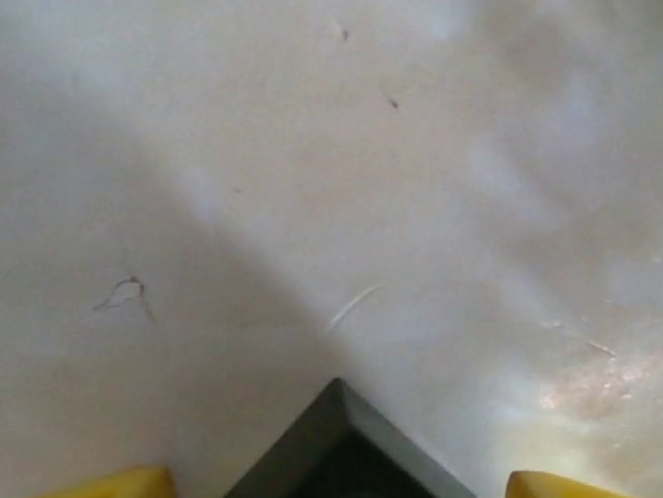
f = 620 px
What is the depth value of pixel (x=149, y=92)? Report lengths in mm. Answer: 86 millimetres.
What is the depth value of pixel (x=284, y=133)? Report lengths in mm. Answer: 88 millimetres.
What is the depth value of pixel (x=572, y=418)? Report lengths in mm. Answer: 97 millimetres.
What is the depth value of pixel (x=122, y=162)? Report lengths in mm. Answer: 87 millimetres.
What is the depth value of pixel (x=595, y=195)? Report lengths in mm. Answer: 93 millimetres.
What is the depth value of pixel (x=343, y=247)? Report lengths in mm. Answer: 91 millimetres.
